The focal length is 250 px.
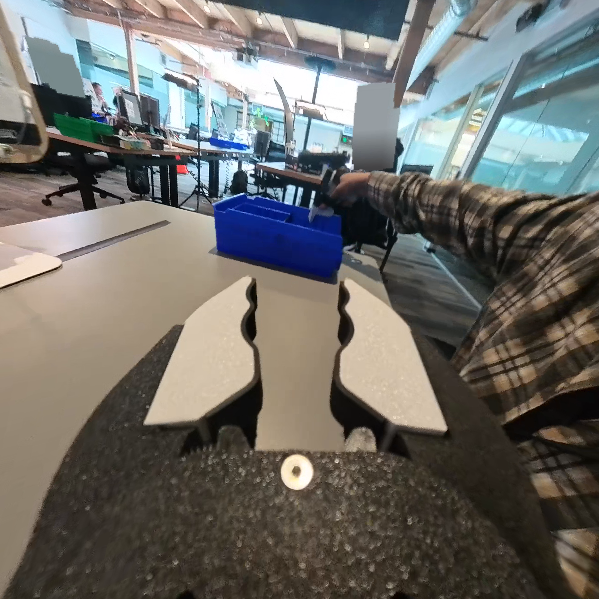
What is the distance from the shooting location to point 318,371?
1.055ft

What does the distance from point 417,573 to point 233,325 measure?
0.08 m

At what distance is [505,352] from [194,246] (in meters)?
0.59

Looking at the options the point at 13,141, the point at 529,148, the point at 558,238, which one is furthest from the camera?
the point at 529,148

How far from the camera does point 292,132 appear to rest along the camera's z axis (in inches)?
85.17

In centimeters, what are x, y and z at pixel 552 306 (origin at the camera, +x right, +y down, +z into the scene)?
(28.6, 0.8, 28.3)

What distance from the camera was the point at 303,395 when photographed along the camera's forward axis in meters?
0.28

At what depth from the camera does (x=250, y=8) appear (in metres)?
3.24

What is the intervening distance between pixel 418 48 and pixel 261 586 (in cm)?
447.3

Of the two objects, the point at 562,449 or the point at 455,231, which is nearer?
the point at 562,449

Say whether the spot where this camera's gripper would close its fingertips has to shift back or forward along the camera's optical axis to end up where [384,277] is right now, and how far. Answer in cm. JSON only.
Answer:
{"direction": "forward", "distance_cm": 256.7}

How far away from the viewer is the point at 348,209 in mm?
2086

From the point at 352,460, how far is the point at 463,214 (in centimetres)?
50.5

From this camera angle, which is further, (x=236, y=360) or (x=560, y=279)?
(x=560, y=279)

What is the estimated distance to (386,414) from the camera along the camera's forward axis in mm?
64

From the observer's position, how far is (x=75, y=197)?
287.7cm

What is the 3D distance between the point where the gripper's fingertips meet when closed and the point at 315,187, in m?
1.84

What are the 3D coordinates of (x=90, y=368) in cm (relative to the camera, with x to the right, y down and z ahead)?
(-21.5, 7.1, 25.8)

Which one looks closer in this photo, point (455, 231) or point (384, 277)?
point (455, 231)

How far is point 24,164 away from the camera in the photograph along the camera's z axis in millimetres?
3157

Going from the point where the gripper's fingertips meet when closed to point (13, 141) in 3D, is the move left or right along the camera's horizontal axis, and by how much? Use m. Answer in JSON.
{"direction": "left", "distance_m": 0.382}

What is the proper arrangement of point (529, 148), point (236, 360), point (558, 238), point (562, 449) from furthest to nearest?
point (529, 148) → point (558, 238) → point (562, 449) → point (236, 360)

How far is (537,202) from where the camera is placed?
14.81 inches

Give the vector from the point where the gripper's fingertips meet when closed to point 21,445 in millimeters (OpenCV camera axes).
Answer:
(-211, 121, 47)

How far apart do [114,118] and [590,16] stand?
4505 millimetres

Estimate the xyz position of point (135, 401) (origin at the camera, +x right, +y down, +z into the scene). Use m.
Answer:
(-0.043, 0.027, 0.066)

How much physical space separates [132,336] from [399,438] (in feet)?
1.10
